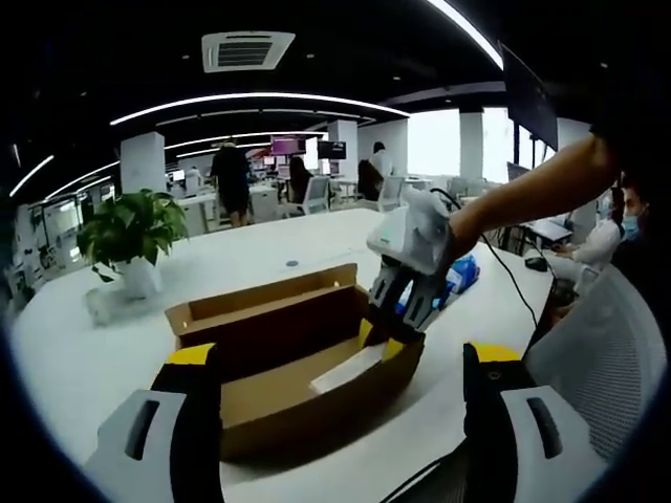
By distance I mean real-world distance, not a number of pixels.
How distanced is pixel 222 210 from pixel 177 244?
212.1 cm

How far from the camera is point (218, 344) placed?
0.831 ft

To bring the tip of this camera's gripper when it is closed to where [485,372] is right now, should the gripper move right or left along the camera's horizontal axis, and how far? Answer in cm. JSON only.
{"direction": "right", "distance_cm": 6.2}

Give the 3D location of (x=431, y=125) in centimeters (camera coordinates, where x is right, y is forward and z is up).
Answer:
(228.4, 475.8, 322.7)

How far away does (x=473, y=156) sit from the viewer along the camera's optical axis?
411.1cm

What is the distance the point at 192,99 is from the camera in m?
2.514

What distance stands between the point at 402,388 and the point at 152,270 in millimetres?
660

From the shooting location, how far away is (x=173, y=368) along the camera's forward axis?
0.063m

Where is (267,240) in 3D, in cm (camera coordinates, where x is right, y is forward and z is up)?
(-30.4, 86.4, 3.9)

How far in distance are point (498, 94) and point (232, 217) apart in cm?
556.3

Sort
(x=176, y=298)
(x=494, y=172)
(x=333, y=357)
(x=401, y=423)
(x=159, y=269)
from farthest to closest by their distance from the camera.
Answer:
(x=494, y=172)
(x=159, y=269)
(x=176, y=298)
(x=333, y=357)
(x=401, y=423)

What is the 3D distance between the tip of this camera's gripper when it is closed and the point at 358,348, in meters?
0.239

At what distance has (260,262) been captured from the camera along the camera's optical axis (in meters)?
0.667

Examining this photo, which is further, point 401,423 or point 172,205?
point 172,205

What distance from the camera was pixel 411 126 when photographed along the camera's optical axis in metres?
5.255

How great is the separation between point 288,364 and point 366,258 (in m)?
0.439

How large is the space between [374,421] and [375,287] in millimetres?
177

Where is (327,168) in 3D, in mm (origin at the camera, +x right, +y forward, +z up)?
(-293, 4040, 1564)

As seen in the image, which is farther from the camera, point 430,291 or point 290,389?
point 290,389

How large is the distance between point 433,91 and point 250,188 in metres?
4.151

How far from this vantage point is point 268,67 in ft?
6.785

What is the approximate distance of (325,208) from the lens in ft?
10.089

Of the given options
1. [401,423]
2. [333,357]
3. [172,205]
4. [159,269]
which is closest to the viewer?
[401,423]

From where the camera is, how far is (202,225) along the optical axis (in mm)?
2699

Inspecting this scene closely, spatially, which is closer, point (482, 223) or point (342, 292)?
point (482, 223)

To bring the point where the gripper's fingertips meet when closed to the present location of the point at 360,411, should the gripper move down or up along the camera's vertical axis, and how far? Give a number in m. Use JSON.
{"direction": "down", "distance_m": 0.150}

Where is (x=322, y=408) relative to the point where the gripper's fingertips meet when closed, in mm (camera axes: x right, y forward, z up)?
(-18, 54, -106)
